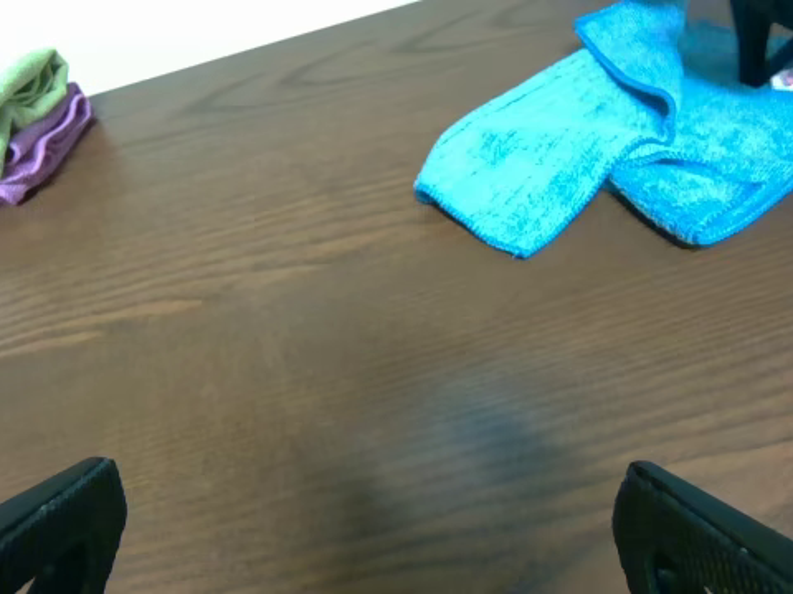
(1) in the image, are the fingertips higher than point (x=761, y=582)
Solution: Yes.
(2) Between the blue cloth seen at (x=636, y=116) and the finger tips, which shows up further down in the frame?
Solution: The finger tips.
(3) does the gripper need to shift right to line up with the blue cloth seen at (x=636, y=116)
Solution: Yes.
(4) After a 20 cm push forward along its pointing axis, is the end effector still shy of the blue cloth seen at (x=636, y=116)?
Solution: Yes.
